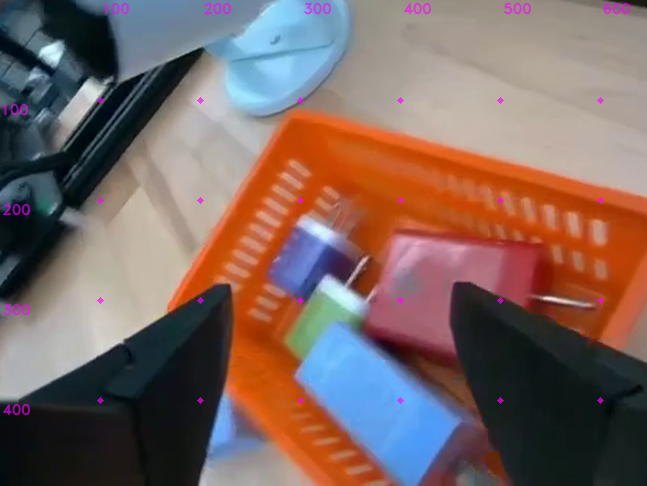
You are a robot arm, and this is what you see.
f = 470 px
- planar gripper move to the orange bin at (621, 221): Right: 0.08 m, up: 0.01 m
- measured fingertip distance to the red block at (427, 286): 0.07 m
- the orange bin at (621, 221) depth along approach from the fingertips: 0.02 m
